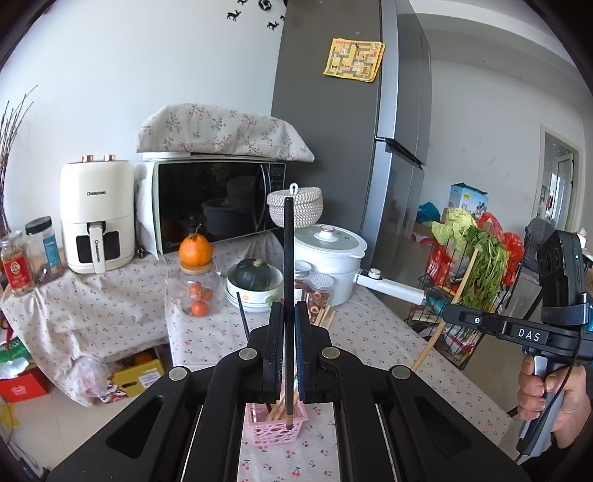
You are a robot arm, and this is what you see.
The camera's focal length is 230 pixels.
Q: Is it wrong to say that the long handle near <433, 340> sits right of the cream air fryer near <106, 221> from the camera's point of view?
A: no
Q: Seen by the camera, which item is not farther right, the long handle near <433, 340> or the dark green squash near <252, 275>?
A: the dark green squash
Q: With equal real widths, which would appear wider in the image: the cream air fryer near <106, 221> or the long handle near <433, 340>?
A: the long handle
